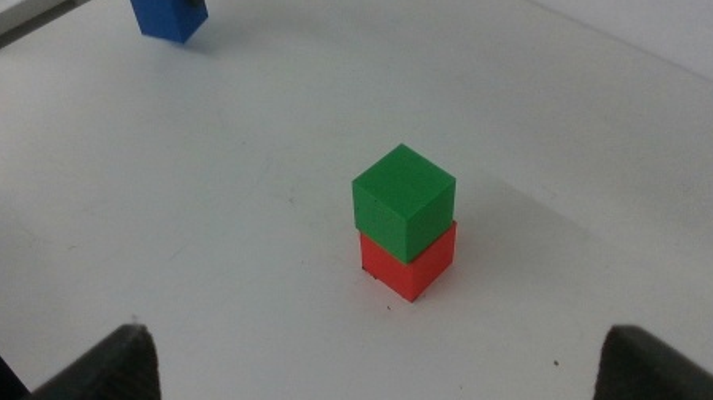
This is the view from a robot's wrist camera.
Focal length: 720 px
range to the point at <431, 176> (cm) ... 47.7
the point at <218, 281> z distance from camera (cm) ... 54.5
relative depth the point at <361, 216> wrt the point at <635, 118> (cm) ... -16.3
